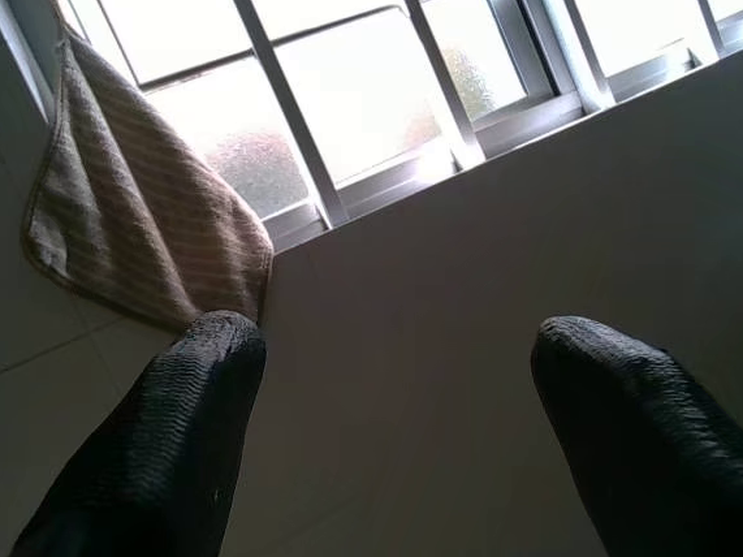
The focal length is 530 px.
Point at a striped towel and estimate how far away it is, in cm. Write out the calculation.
Position in the image: (134, 225)
Edge pixels: (52, 279), (189, 149)
Size in the image = √((189 − 52)² + (279 − 149)²) = 189 px
True size ≈ 15.5 cm
Depth = focal length × true size / size in the image = 530 × 15.5 / 189 = 43.5 cm
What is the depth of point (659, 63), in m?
0.677
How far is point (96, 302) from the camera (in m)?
0.410
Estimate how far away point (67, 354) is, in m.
0.415
